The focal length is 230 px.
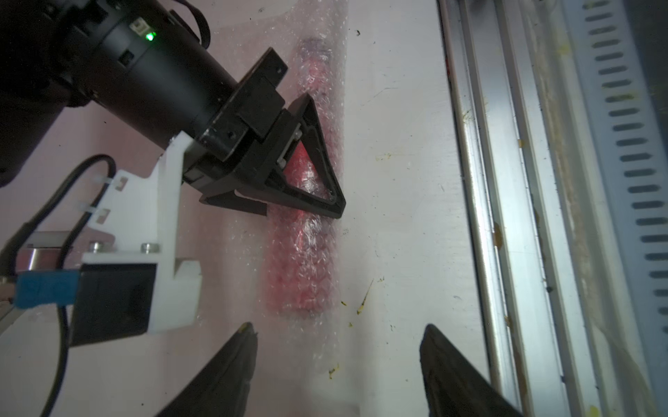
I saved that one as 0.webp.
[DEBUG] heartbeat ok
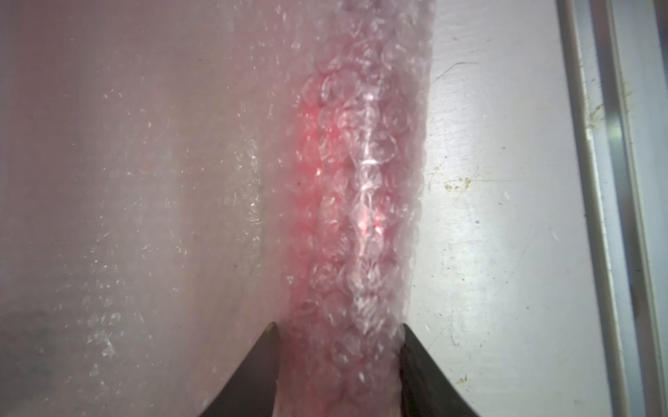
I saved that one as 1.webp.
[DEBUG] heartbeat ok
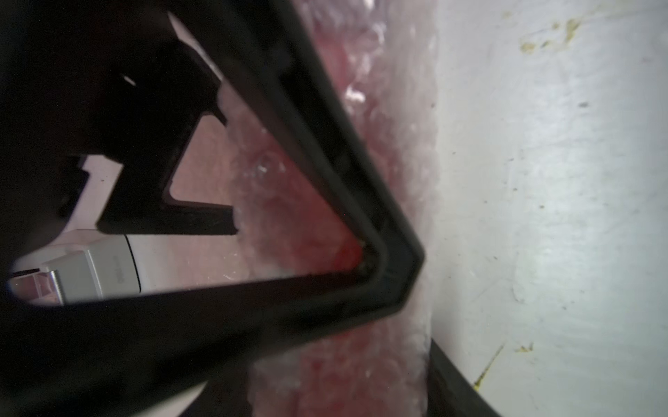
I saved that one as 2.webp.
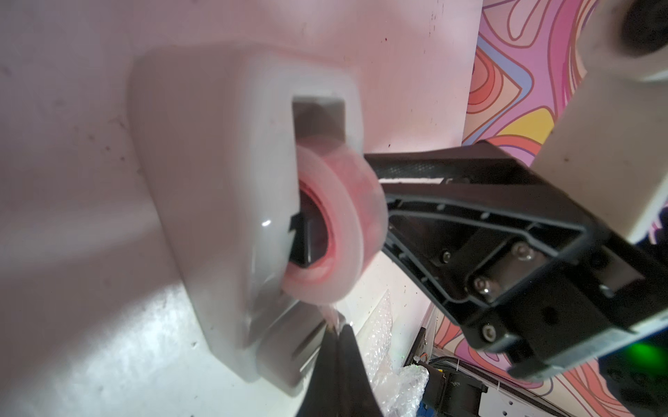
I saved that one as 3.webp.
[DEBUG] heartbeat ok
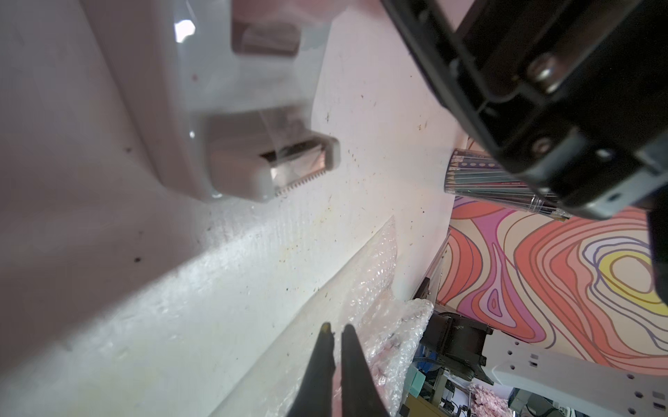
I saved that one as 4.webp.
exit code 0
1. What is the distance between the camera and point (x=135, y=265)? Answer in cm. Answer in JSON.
{"result_cm": 7.8}
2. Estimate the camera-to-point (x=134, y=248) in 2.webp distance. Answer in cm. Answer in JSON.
{"result_cm": 18.8}
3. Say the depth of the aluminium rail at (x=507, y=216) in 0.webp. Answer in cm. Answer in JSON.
{"result_cm": 18.3}
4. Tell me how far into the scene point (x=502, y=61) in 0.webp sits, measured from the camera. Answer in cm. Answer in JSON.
{"result_cm": 19.9}
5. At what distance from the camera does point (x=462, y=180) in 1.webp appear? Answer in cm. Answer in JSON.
{"result_cm": 12.8}
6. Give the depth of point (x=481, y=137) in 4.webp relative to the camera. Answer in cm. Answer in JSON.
{"result_cm": 7.6}
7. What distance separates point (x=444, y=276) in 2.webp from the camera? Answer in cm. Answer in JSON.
{"result_cm": 9.6}
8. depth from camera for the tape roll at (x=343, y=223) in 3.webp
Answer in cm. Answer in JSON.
{"result_cm": 6.4}
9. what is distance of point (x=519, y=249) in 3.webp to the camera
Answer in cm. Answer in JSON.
{"result_cm": 8.9}
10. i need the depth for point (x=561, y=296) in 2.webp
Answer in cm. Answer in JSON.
{"result_cm": 8.1}
